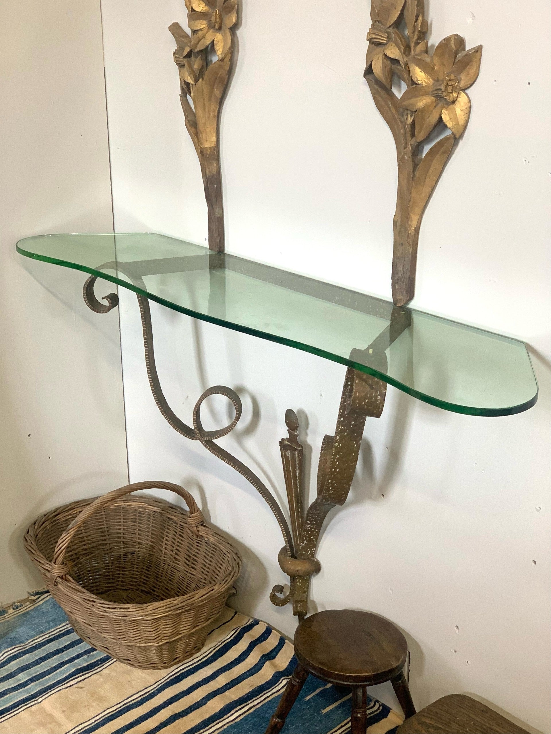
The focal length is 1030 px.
breadth of the wicker basket: 1.6ft.
size winner the looped metal scroll seen at 197,423 or the textured gilt metal stem seen at 330,482: The looped metal scroll.
the green glass tabletop real-world length: 3.1ft.
the textured gilt metal stem seen at 330,482 depth (from camera): 6.4ft.
